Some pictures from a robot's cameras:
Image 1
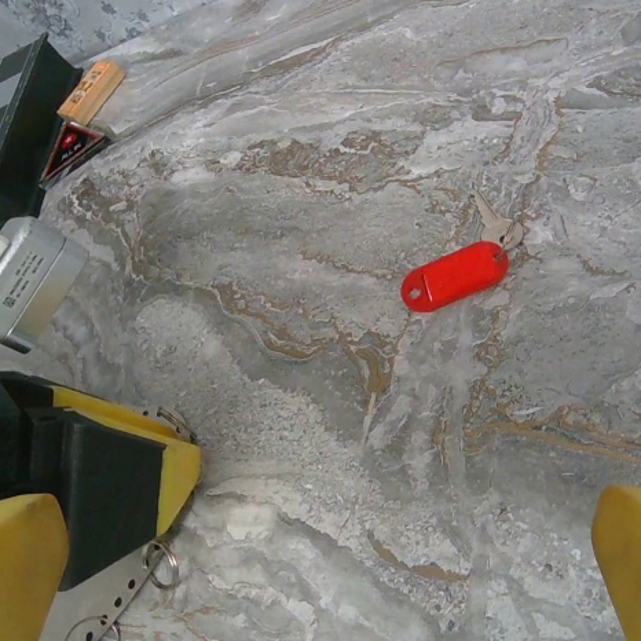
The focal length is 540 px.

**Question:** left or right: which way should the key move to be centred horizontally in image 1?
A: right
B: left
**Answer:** B

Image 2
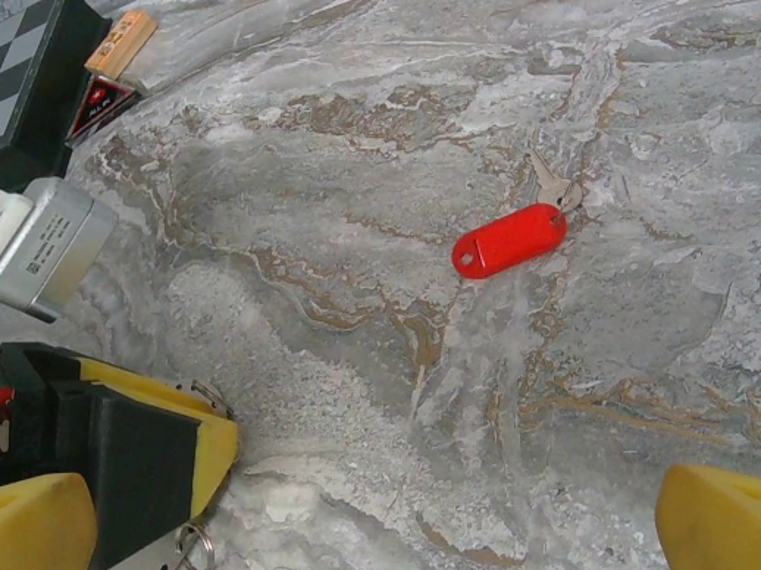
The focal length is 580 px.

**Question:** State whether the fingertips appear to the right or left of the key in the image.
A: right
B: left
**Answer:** B

